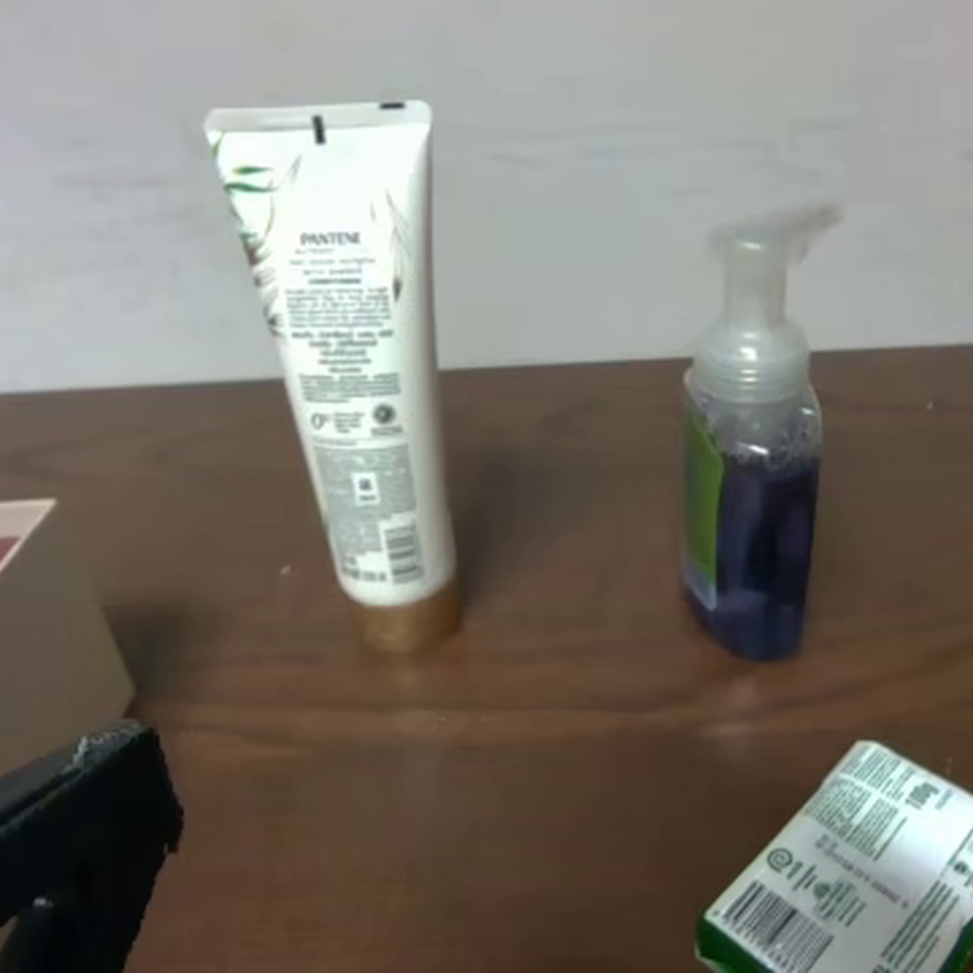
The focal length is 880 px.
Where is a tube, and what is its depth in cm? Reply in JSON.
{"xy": [325, 166], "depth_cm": 28.4}
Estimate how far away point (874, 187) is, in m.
0.56
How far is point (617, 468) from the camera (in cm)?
49.1
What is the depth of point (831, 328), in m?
0.61
